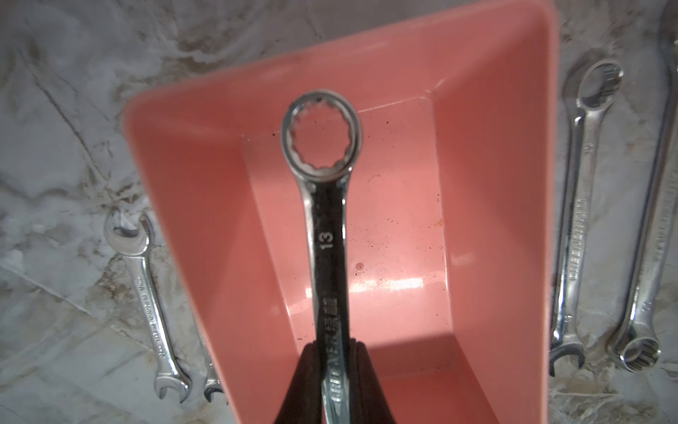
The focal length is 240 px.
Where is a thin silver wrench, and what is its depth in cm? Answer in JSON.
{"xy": [130, 242], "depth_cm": 18.5}
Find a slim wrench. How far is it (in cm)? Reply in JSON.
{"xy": [587, 108], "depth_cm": 15.2}
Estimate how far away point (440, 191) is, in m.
0.167
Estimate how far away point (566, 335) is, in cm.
19.6
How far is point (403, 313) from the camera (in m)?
0.192
